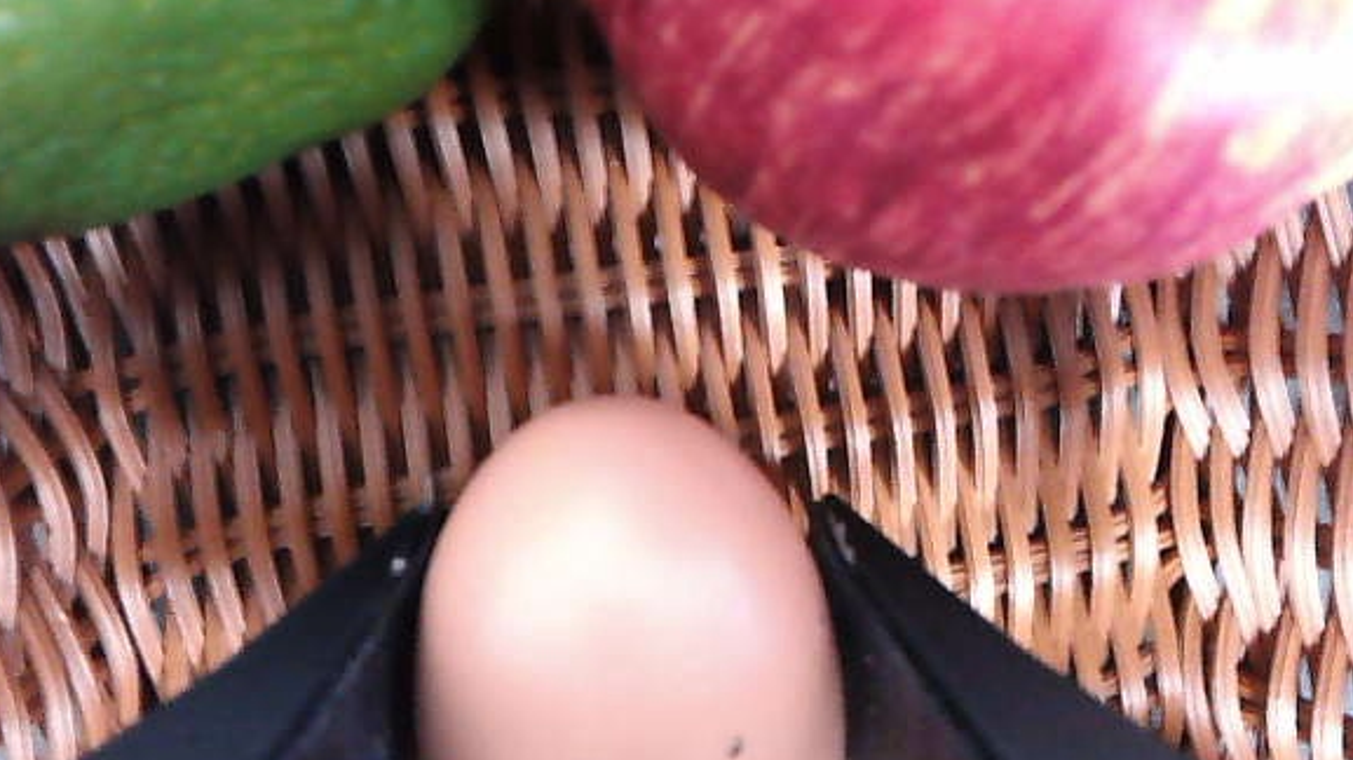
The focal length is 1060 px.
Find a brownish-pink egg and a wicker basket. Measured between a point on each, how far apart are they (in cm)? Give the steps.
Brownish-pink egg: pixel (631, 683), depth ≈ 9.1 cm
Wicker basket: pixel (141, 425), depth ≈ 12.8 cm
Offset in the image plane ≈ 6.1 cm
Depth offset = 12.8 − 9.1 = 3.7 cm
Distance = √(offset in the image plane² + depth offset²) = √(6.1² + 3.7²) = 7.1 cm
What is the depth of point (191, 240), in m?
0.123
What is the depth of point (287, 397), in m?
0.126
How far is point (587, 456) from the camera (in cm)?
9.9
